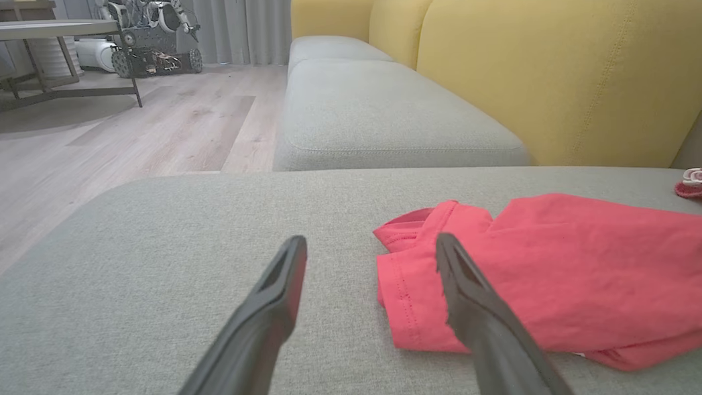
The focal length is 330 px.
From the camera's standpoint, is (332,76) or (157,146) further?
(157,146)

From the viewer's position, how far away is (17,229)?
37.83 inches

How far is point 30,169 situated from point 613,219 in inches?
70.69

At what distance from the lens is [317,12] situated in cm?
271.2

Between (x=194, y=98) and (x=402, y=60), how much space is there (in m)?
1.40

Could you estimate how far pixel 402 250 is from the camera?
0.881 feet

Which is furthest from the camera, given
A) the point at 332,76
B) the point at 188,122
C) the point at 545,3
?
the point at 188,122

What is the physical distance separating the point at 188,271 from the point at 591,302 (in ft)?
1.01

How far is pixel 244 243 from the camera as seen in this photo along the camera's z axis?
0.31 meters

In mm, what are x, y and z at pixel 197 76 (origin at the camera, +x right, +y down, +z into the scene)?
(-1325, -1045, 2942)

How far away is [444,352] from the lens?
0.21 metres

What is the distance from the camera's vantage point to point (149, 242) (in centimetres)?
32.2

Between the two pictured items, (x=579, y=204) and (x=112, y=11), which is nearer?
(x=579, y=204)

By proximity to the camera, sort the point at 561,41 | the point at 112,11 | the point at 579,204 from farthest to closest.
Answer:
the point at 112,11
the point at 561,41
the point at 579,204

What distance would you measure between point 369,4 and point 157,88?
1.73 m

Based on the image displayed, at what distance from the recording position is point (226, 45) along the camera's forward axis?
3.49 metres

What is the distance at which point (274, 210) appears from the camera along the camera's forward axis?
0.37m

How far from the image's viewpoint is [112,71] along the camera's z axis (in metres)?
2.86

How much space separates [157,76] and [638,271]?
3.43 m

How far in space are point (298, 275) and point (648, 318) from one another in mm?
240

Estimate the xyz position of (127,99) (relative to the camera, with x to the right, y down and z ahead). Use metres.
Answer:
(-1.446, -0.635, 2.197)

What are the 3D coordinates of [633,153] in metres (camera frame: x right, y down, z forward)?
(0.614, -0.098, 0.668)

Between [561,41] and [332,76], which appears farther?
[332,76]
